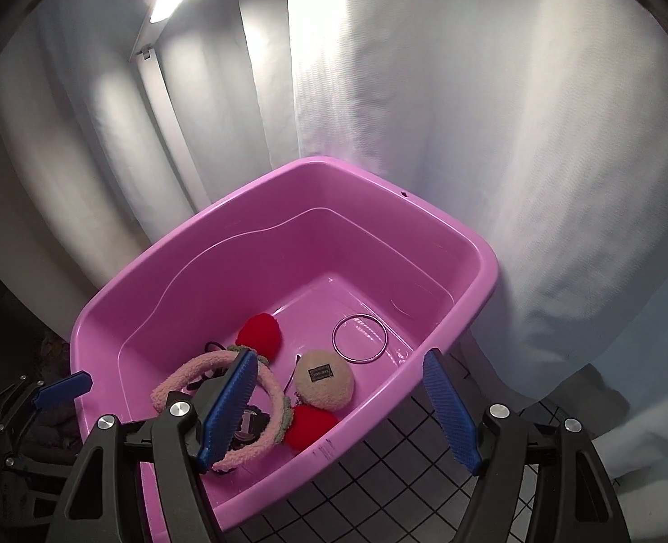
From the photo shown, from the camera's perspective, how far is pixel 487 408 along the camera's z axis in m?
0.067

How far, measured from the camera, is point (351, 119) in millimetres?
228

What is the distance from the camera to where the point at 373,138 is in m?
0.234

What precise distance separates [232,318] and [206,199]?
0.231 meters

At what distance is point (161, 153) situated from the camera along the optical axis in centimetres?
36.1

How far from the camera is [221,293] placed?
32.5 centimetres

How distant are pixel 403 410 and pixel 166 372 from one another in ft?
1.030

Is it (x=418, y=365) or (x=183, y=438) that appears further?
(x=418, y=365)

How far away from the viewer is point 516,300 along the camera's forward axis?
0.596 ft

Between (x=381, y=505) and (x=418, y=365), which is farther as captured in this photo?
(x=381, y=505)

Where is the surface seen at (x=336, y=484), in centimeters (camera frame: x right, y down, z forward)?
(0.1, 23.7, 24.3)

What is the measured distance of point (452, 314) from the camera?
0.522 feet

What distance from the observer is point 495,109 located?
0.568 ft

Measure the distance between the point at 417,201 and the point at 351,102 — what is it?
10.7cm

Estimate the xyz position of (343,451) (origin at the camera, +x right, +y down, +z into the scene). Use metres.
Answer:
(0.004, 0.090, 0.118)

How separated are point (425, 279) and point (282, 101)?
299mm

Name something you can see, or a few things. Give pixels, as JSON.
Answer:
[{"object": "metal bangle", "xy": [360, 338]}]
